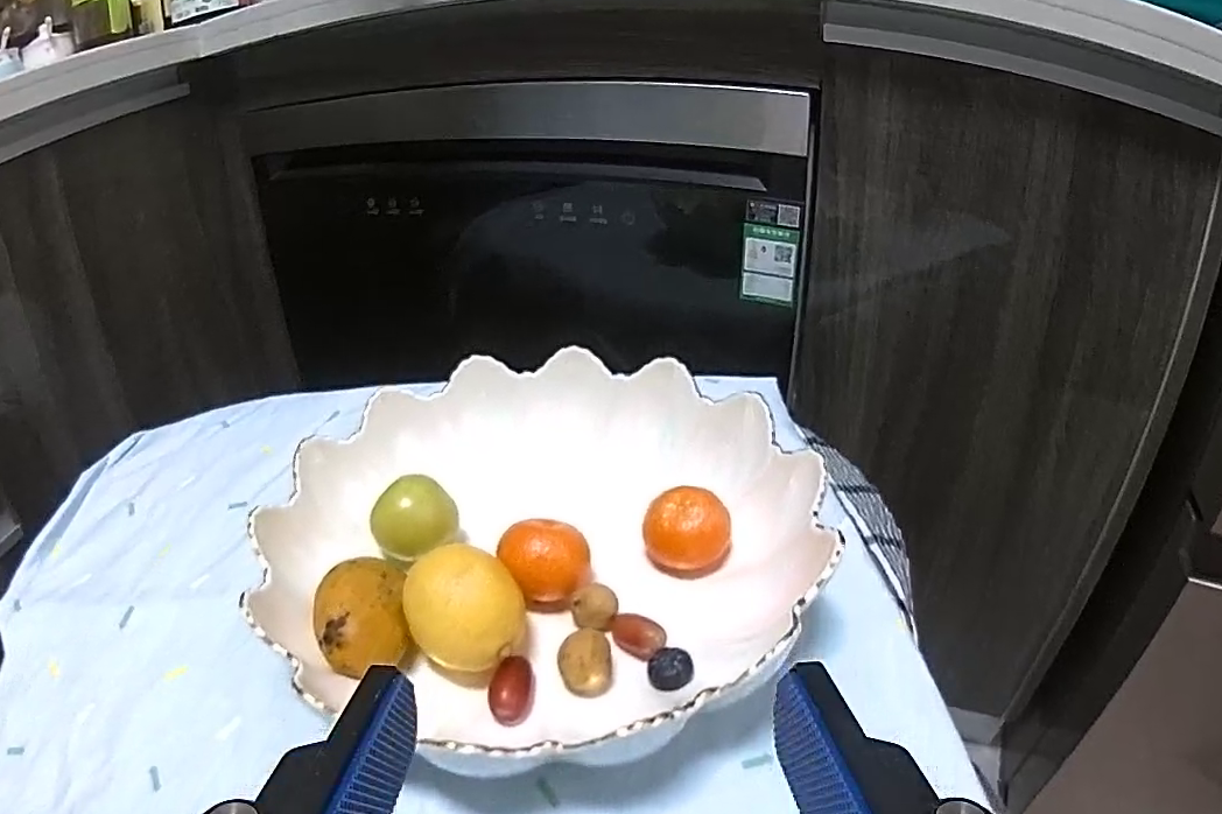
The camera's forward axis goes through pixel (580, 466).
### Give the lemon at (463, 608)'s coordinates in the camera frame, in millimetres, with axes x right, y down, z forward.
[-56, 52, 302]

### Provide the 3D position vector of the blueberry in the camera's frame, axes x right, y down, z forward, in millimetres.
[34, 79, 312]

